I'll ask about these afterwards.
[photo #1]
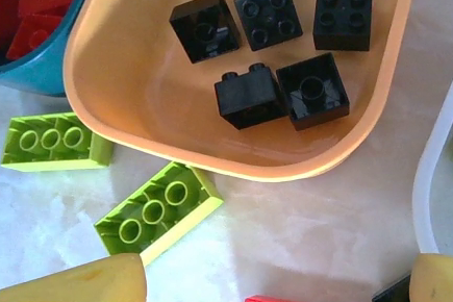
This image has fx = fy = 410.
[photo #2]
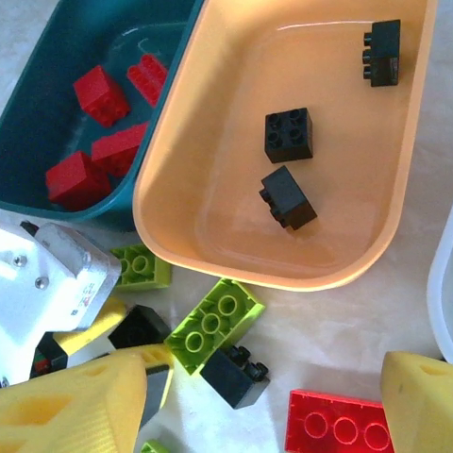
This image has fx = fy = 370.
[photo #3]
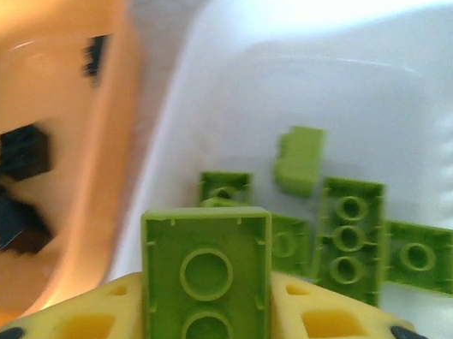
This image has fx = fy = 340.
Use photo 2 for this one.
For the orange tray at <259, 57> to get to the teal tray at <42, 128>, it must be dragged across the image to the left.
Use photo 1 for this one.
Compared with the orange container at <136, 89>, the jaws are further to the right in the image.
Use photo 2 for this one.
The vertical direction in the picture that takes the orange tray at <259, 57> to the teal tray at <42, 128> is down.
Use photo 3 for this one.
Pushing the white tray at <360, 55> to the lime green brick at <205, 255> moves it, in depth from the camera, closer
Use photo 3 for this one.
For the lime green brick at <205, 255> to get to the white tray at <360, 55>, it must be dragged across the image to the right.
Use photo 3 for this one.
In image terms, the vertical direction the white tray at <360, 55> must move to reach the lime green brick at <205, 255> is down.
